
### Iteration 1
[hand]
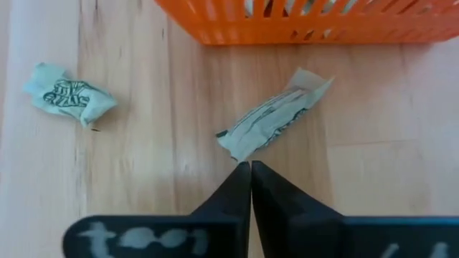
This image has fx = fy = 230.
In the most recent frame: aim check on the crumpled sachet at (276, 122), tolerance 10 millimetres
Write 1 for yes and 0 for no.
0
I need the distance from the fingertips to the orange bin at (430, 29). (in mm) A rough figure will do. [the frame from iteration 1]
98

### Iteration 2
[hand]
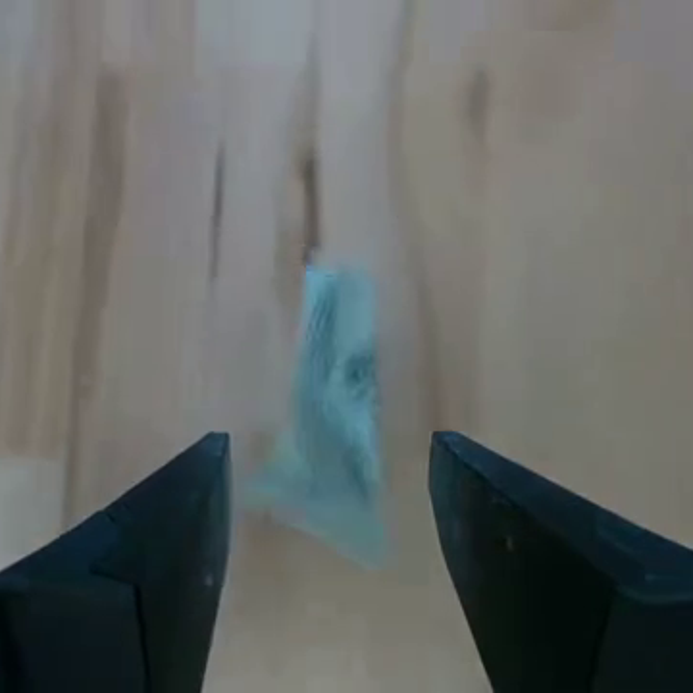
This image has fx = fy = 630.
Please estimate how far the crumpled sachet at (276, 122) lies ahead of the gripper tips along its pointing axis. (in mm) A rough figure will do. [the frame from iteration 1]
12
